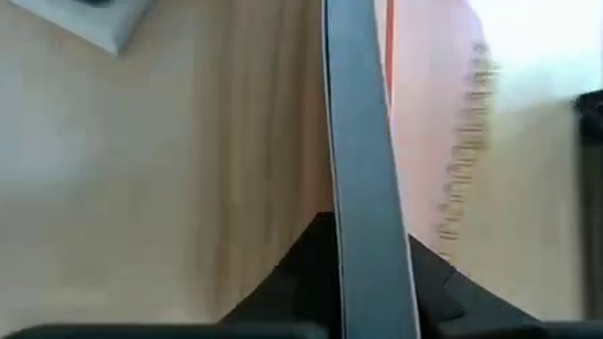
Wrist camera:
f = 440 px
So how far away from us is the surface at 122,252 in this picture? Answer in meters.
It's roughly 0.138 m from the lens.
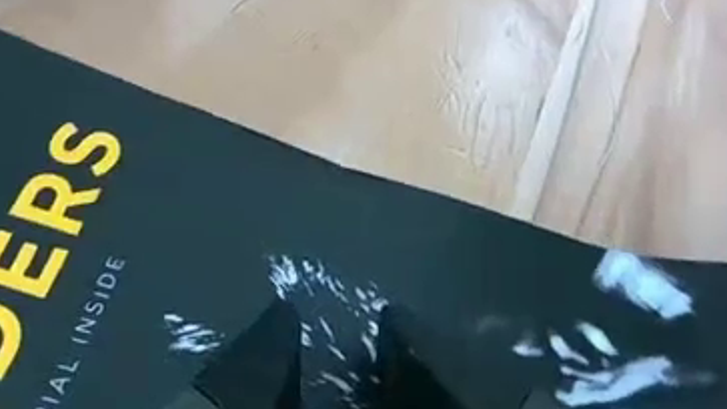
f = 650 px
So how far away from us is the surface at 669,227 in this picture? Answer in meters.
It's roughly 0.144 m from the lens.
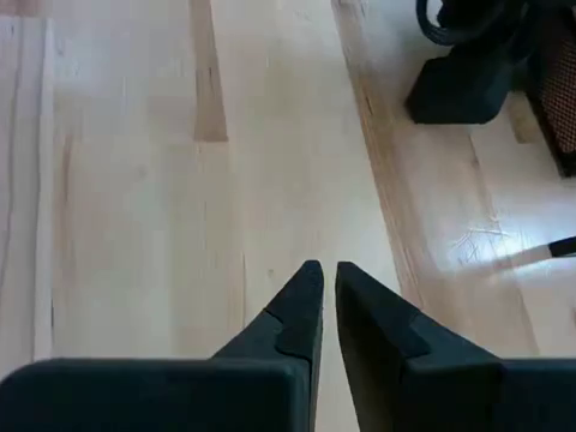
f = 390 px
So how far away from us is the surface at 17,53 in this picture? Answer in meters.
It's roughly 0.216 m from the lens.
